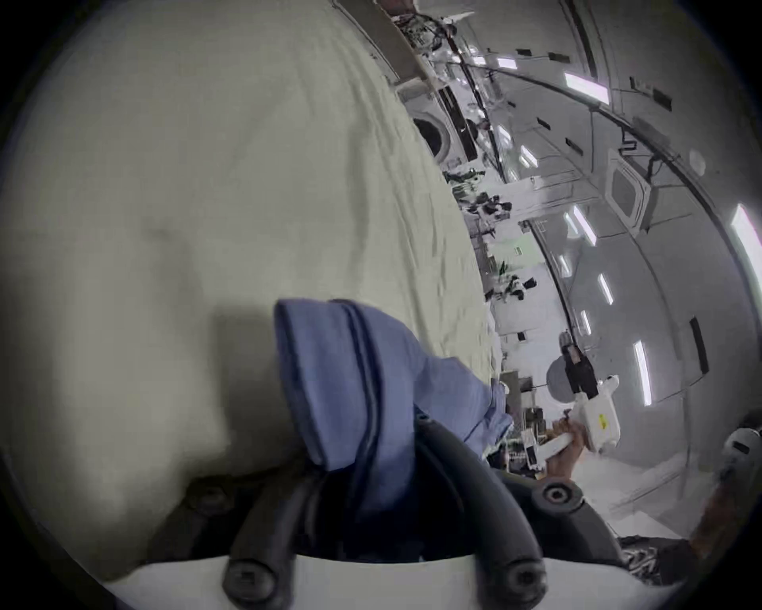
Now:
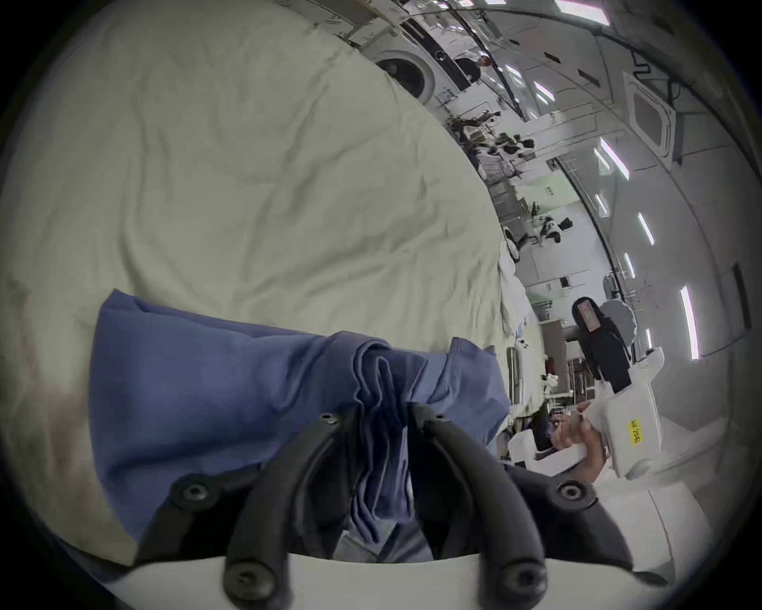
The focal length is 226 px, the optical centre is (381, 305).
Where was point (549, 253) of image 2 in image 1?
[511, 309]
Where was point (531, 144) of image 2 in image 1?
[509, 207]
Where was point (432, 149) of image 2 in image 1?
[459, 229]
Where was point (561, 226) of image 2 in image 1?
[525, 285]
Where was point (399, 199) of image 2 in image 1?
[460, 282]
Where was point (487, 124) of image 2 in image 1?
[471, 182]
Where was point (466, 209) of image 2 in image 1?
[474, 280]
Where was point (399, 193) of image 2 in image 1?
[459, 277]
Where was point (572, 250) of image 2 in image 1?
[532, 308]
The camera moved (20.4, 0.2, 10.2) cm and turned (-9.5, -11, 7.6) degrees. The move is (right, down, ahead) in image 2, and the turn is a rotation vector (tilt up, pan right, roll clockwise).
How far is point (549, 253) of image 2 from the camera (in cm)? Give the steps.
In image 1: (511, 309)
Lens distortion: too large to triangulate
Depth ≈ 365.7 cm
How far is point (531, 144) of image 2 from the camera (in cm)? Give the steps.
In image 1: (509, 207)
Lens distortion: too large to triangulate
Depth ≈ 283.8 cm
